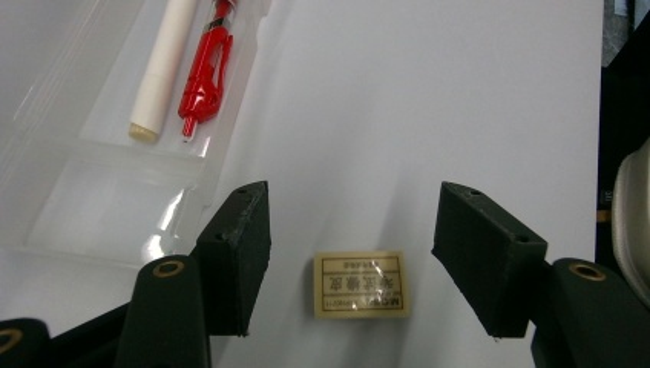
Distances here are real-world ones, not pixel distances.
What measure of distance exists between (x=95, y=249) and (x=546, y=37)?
236mm

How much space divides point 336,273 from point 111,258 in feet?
0.294

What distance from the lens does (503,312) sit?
0.071 metres

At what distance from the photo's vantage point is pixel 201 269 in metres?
0.068

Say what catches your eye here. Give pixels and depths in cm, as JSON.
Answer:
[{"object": "small yellow eraser", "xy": [362, 284], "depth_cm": 11.6}]

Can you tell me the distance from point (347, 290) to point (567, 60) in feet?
0.532

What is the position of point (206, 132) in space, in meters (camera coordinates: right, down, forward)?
(-0.054, -0.024, 0.151)

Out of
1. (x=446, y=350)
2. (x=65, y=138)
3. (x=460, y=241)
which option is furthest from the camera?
(x=65, y=138)

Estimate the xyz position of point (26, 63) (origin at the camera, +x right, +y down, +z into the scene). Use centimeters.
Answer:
(-14.9, -6.0, 16.5)

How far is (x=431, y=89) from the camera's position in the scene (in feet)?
0.527

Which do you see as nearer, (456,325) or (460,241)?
(460,241)

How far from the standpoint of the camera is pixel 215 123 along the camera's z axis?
0.502 ft

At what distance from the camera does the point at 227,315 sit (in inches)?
2.77

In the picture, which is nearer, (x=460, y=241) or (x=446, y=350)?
(x=460, y=241)

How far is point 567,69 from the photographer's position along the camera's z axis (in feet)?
0.545

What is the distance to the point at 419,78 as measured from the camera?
0.163 meters

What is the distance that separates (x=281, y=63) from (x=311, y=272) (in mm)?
103

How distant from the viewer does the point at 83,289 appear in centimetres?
12.6
